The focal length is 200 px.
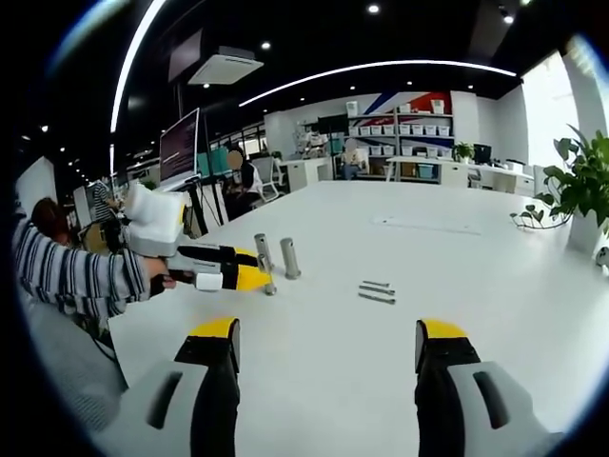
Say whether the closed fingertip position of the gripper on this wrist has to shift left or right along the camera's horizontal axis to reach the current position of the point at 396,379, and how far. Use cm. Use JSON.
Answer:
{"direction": "right", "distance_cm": 7.0}

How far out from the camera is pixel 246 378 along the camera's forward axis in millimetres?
155

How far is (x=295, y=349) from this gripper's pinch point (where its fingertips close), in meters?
0.095

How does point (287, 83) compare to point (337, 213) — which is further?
point (287, 83)

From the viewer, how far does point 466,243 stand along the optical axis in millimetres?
343

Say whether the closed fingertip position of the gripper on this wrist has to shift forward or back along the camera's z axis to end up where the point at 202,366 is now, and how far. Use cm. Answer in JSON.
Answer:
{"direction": "back", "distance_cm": 4.5}

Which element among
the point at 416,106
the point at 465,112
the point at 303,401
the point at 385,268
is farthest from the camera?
the point at 416,106

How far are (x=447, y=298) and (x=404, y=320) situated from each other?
77 mm

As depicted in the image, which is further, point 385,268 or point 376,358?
point 385,268

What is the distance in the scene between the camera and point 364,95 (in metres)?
4.670

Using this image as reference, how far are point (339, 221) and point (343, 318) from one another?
0.332 meters

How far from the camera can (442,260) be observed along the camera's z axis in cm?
30.5

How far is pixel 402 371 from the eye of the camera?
147 millimetres

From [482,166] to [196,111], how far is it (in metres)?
3.560

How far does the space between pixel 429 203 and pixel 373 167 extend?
4.845 metres

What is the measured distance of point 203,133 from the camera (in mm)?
1517

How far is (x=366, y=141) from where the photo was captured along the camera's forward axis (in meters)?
4.939

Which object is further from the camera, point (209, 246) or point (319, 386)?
point (209, 246)

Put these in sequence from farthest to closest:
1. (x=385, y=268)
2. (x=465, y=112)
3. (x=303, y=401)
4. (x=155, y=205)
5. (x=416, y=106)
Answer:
(x=416, y=106) → (x=465, y=112) → (x=385, y=268) → (x=155, y=205) → (x=303, y=401)

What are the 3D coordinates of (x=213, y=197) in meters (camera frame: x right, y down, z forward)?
(-1.095, -0.376, 1.916)

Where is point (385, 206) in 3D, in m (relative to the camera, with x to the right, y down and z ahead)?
(0.219, -0.086, 0.613)

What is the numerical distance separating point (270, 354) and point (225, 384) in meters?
0.111

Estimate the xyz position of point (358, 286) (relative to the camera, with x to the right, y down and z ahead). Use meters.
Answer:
(0.060, 0.077, 0.281)

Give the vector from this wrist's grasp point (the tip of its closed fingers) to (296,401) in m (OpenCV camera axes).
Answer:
(-0.022, 0.088, 0.007)

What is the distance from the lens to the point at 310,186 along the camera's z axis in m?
1.055

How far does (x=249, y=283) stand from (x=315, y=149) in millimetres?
4675

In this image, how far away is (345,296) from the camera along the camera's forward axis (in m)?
0.265
